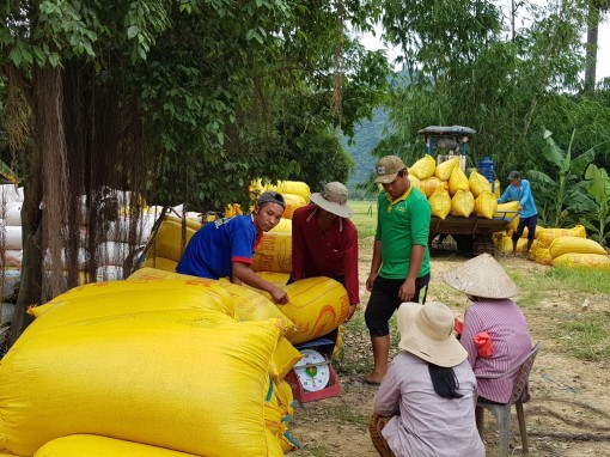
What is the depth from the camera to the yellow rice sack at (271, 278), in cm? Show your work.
Edges: (256, 273), (289, 276)
True size parallel to the image plane ≈ 26.4 cm
Apparent size = √((289 − 256)² + (276 − 273)²) = 33 px
Focal length ≈ 750 px
Distance = focal length × true size ÷ apparent size = 750 × 26.4 ÷ 33 = 600.0 cm
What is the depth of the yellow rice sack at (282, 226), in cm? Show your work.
Edges: (269, 231), (291, 231)
True size parallel to the image plane ≈ 23.7 cm
Apparent size = 291 − 269 = 22 px
Distance = focal length × true size ÷ apparent size = 750 × 23.7 ÷ 22 = 808.0 cm
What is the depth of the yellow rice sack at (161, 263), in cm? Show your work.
Edges: (144, 261), (176, 266)
True size parallel to the image plane ≈ 23.8 cm
Apparent size = √((176 − 144)² + (266 − 261)²) = 32 px
Distance = focal length × true size ÷ apparent size = 750 × 23.8 ÷ 32 = 557.8 cm
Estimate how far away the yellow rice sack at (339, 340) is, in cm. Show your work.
Edges: (343, 325), (335, 360)
True size parallel to the image plane ≈ 25.5 cm
Apparent size = √((343 − 335)² + (360 − 325)²) = 36 px
Distance = focal length × true size ÷ apparent size = 750 × 25.5 ÷ 36 = 531.2 cm
